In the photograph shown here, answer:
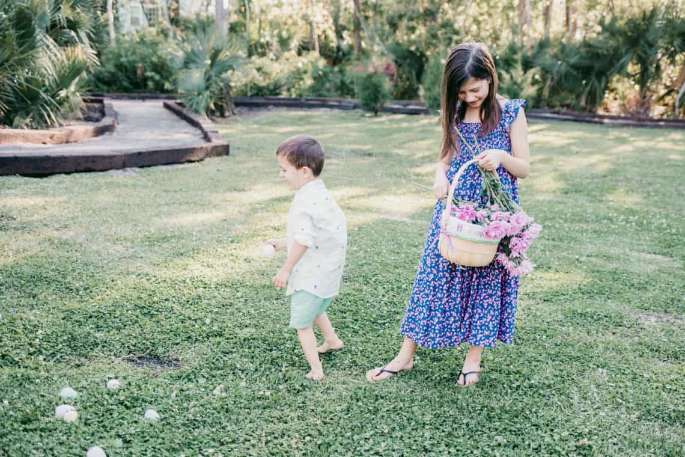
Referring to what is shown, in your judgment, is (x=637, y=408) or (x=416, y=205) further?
(x=416, y=205)

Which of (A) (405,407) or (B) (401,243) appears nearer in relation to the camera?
(A) (405,407)

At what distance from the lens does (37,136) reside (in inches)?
335

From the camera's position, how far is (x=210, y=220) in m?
5.62

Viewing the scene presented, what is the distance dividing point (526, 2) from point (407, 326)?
18427 mm

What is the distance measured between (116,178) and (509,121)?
5.36 metres

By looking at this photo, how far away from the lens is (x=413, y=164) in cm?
919

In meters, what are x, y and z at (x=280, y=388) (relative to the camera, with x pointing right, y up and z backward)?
(-0.29, -0.74, -2.88)

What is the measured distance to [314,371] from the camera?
118 inches

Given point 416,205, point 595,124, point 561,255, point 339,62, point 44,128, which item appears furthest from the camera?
point 339,62

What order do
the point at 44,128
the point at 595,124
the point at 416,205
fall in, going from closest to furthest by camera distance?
the point at 416,205 → the point at 44,128 → the point at 595,124

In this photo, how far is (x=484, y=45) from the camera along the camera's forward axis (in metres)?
2.88

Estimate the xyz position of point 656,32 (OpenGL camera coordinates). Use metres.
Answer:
(7.66, 4.78, -15.14)

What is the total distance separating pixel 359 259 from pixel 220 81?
9.93m

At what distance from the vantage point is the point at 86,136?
9.65 meters

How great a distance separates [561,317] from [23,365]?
9.80 feet

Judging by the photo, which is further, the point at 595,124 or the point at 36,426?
the point at 595,124

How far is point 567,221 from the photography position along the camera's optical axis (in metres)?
6.18

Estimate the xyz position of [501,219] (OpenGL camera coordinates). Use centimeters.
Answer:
(66, 4, -259)

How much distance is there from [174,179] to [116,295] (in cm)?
363

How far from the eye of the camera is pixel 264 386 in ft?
9.50

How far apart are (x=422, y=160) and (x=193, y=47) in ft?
20.8

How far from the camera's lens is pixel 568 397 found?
9.45 feet
